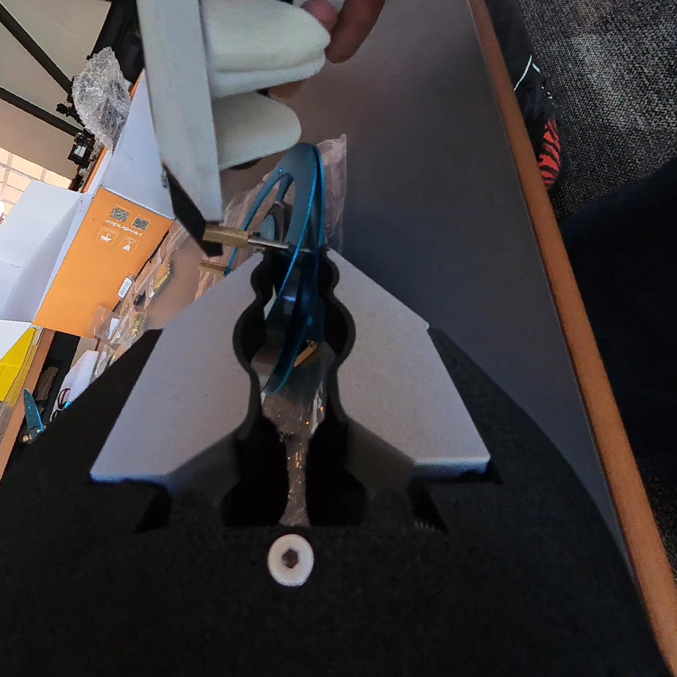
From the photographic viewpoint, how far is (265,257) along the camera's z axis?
0.124m

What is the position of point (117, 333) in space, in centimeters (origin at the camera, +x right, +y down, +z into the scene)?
(-25.8, -0.7, 42.5)

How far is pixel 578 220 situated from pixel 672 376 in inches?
4.58

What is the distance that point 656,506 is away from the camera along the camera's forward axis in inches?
28.40

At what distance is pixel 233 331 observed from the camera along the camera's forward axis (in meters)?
0.093

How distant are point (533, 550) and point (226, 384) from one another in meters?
0.057

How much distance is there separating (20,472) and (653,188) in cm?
33.3

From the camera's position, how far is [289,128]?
0.159m

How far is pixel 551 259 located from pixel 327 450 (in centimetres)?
10.8

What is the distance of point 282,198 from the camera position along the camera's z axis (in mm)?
175

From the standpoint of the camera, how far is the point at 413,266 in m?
0.161

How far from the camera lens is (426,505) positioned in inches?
2.67

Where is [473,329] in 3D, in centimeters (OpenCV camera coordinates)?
(4.4, -0.4, 13.6)

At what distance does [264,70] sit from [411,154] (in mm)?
88

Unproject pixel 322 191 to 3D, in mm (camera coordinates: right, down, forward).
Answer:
(-7, -55, 138)

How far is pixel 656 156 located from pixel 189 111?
1.043 meters

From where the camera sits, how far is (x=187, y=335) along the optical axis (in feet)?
0.296

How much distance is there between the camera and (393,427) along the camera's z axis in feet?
0.247
